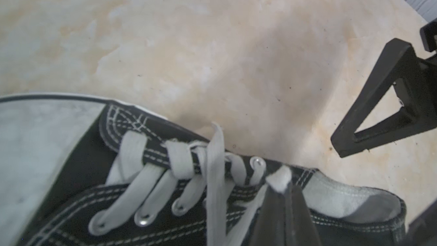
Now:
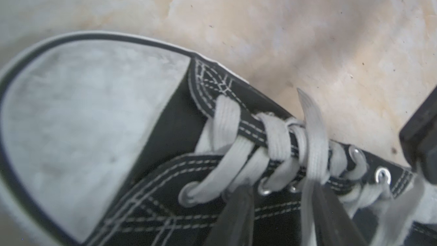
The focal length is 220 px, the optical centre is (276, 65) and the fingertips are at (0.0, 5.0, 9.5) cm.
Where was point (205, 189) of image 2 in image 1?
[113, 215]
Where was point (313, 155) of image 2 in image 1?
[209, 168]
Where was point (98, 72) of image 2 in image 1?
[11, 127]
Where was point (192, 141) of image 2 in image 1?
[103, 174]
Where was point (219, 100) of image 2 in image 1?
[126, 135]
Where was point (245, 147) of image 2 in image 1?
[153, 172]
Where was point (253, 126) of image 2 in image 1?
[157, 152]
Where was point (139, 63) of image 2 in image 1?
[51, 115]
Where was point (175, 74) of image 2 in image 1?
[86, 119]
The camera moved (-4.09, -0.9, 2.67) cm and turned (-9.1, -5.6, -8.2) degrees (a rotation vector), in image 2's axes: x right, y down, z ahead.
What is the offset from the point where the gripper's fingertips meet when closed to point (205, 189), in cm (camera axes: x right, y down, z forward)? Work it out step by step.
Same point in image 1: (113, 215)
Lens distortion: small
Corrected for the turn = (113, 215) rotated by (9.1, 5.6, 8.2) degrees = (141, 142)
Parallax in x = 141 - 205 = -64 px
Pixels from centre = 141 - 276 = -135 px
Depth = (focal length × move right - pixels from centre × move ahead) / parallax = (220 × (-4.09) - (-135) × 2.67) / (-64) = (-899.8 - (-360.45)) / (-64) = -539.35 / (-64) = 8.4 cm
Right of the camera ≈ -2.7 cm
Down from the camera ≈ 4.5 cm
Offset = (right, down, depth) - fingertips = (-2.7, 4.5, 8.4) - (0.0, 5.0, 9.5) = (-2.7, -0.5, -1.1) cm
Would closing now pinch that exact spot? maybe
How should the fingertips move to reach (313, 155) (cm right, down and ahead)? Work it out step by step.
Same point in image 1: (209, 168)
Lens distortion: small
Corrected for the turn = (209, 168) rotated by (9.1, 5.6, 8.2) degrees = (224, 118)
Parallax in x = 224 - 313 = -89 px
Pixels from centre = 224 - 276 = -52 px
Depth = (focal length × move right - pixels from centre × move ahead) / parallax = (220 × (-4.09) - (-52) × 2.67) / (-89) = (-899.8 - (-138.84)) / (-89) = -760.96 / (-89) = 8.6 cm
Right of the camera ≈ 1.4 cm
Down from the camera ≈ 3.3 cm
Offset = (right, down, depth) - fingertips = (1.4, 3.3, 8.6) - (0.0, 5.0, 9.5) = (1.4, -1.7, -0.9) cm
Would closing now pinch that exact spot? no
